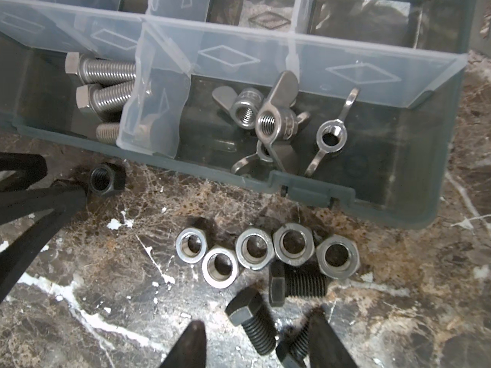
Drawing a vertical line through the black nut @ (107, 178), how many of the black screw @ (247, 311) and the black nut @ (107, 178) lie strictly to its right in the picture: none or one?
One.
One person says the black nut @ (107, 178) is left of the black screw @ (247, 311) in the camera view; another says right. Which word did the correct person use: right or left?
Left.
